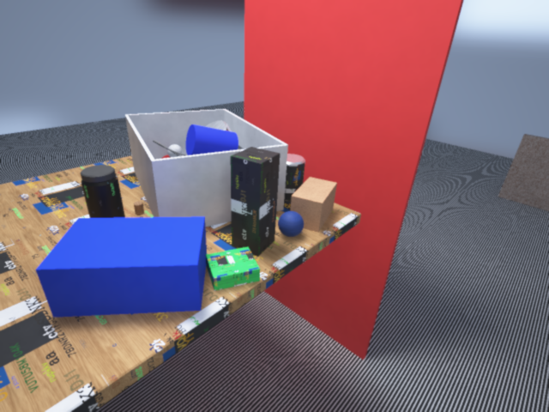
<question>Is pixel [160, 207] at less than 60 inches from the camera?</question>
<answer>Yes.</answer>
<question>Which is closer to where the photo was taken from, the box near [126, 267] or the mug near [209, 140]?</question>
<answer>The box.</answer>
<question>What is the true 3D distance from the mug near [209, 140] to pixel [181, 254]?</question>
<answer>About 12.7 inches.</answer>
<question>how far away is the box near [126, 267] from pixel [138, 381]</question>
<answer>About 42.7 inches.</answer>
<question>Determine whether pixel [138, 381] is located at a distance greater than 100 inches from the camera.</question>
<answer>No.</answer>
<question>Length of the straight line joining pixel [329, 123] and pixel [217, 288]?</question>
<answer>About 31.7 inches.</answer>
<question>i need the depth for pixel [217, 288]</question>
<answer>About 21.9 inches.</answer>
